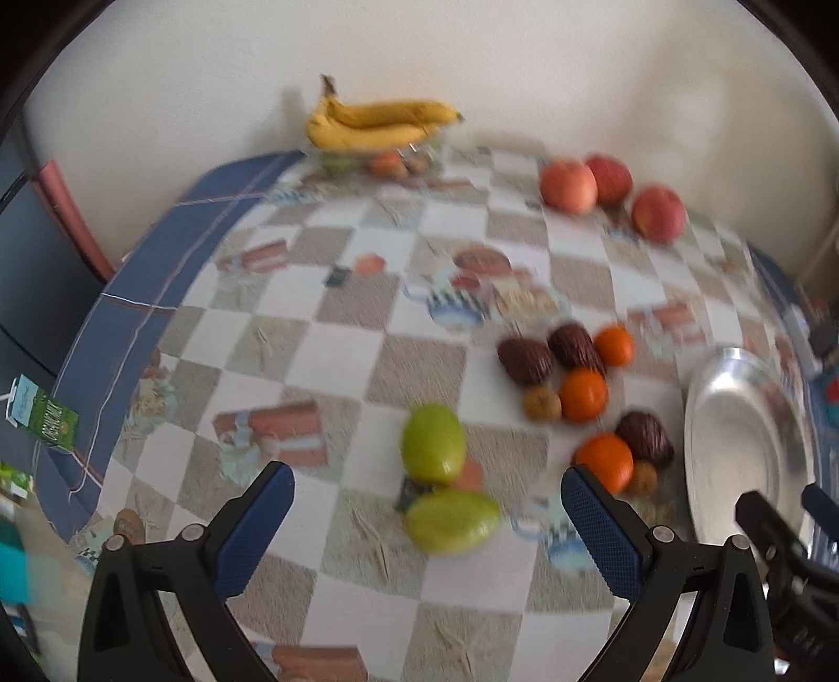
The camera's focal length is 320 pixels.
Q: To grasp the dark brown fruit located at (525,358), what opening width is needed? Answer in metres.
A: 0.032
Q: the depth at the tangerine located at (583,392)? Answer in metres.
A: 0.186
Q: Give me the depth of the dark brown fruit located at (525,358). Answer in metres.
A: 0.199
